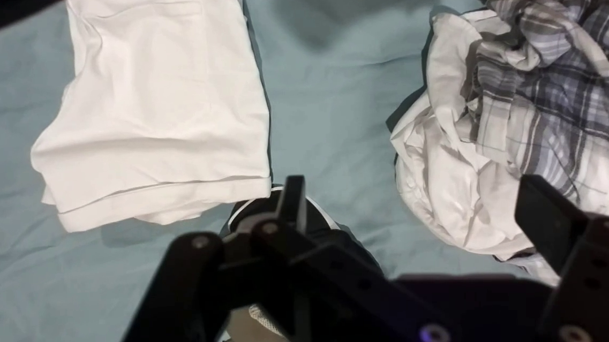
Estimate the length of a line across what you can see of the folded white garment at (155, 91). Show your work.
Actual size ≈ 22.5 cm
Edges: (62, 99), (261, 82)
Size in the image = √((261 − 62)² + (99 − 82)²) = 200 px
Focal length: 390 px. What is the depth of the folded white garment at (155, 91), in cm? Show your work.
Depth = focal length × actual size / size in the image = 390 × 22.5 / 200 = 43.9 cm
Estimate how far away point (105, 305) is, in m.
0.604
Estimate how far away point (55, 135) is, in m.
0.452
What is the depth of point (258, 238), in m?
0.111
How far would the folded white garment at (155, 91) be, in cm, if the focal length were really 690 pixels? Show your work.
Depth = focal length × actual size / size in the image = 690 × 22.5 / 200 = 77.6 cm
